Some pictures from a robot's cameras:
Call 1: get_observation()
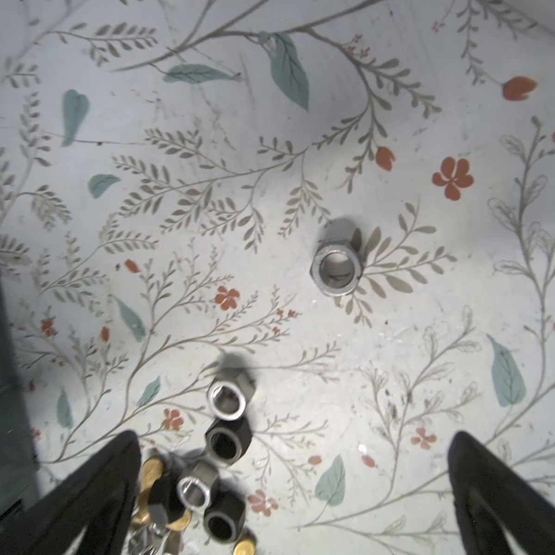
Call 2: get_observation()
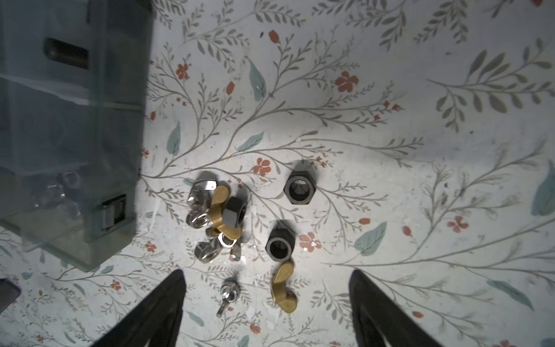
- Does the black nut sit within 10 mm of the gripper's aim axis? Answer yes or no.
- No.
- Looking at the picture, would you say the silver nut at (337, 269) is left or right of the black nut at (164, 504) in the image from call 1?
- Right.
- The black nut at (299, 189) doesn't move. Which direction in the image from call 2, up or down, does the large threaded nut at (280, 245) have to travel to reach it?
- Up.
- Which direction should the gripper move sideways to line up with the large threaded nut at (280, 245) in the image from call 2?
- Right.
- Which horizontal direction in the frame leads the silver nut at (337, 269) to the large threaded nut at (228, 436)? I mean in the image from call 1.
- Left.
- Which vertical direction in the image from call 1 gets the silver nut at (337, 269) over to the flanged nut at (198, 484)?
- Down.
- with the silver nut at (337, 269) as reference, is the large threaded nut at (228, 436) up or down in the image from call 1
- Down.
